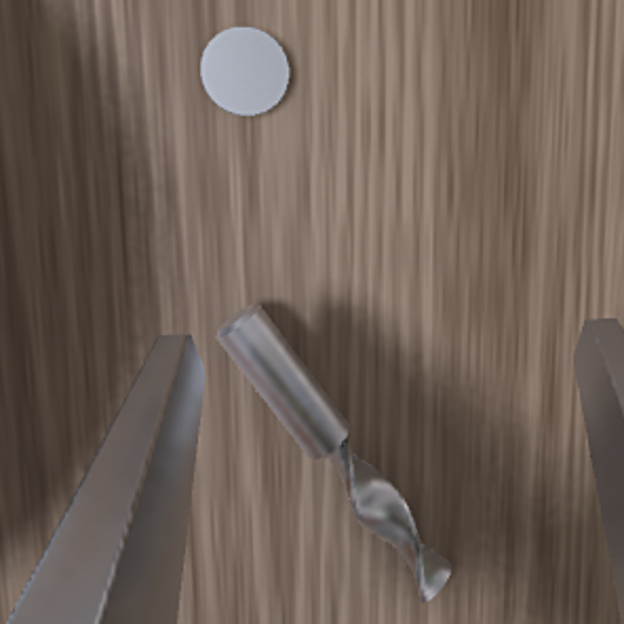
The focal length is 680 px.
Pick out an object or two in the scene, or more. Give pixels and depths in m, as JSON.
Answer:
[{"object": "coin", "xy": [245, 70], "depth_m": 0.146}]

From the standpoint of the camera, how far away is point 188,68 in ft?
0.486

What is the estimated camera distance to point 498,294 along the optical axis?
16.3cm

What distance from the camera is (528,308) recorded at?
0.164 meters

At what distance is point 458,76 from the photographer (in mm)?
150

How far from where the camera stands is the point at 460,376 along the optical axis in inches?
6.59

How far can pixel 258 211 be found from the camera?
0.156 meters

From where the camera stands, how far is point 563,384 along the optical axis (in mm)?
169
